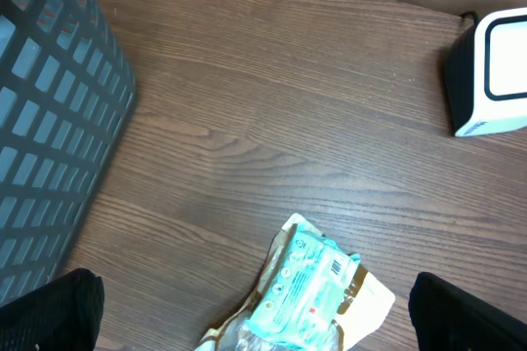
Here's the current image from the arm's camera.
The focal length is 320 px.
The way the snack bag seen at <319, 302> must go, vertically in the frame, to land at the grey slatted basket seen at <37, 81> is up.
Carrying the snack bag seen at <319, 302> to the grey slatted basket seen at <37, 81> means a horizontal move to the left in the frame.
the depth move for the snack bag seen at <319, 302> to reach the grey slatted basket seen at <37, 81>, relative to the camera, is closer
